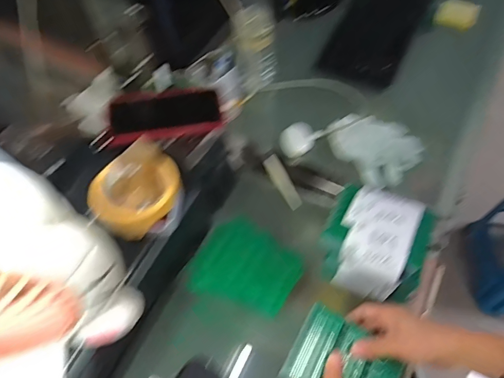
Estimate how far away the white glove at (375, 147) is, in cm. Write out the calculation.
Edge pixels: (335, 120), (400, 182)
True size ≈ 16.1 cm
Size in the image = √((400 - 335)² + (182 - 120)²) = 90 px
Focal length ≈ 410 px
Distance = focal length × true size / size in the image = 410 × 16.1 / 90 = 73.3 cm
